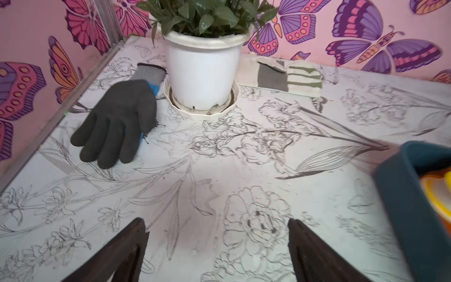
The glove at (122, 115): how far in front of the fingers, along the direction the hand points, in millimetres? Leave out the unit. 205
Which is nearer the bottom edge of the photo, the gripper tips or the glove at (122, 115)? the gripper tips
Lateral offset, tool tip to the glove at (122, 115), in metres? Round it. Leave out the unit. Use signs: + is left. +0.17
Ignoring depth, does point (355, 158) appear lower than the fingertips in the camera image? no
